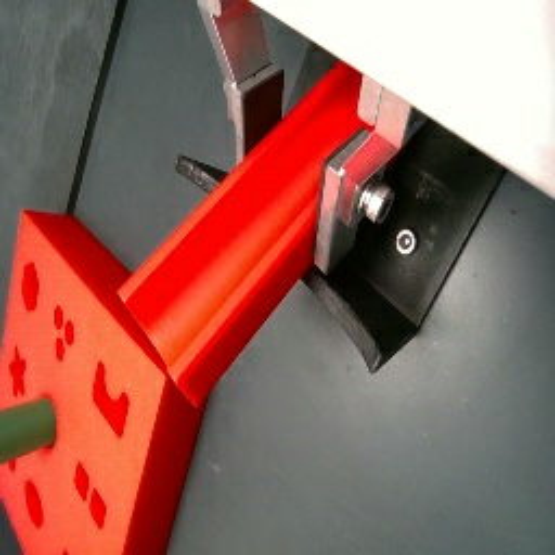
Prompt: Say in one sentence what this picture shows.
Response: A gripper's metal fingers are around a bright red grooved piece, next to a red board with cut-out shapes and a green peg, on a dark grey surface.

Prompt: I want the one farther from the camera, point [133, 380] or the point near [406, 272].
Response: point [133, 380]

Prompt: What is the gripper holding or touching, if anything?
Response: It appears to be holding a red piece with a groove running along it.

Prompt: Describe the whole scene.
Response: Metal gripper fingers and black angled parts reach in from under a white panel at the top right, around a red grooved piece. At the lower left is a thick red board with various shapes cut into its face and a green rod sticking out of it. Everything is seen against a dark grey surface with a dark seam on the left.

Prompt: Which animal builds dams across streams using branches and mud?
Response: The beaver

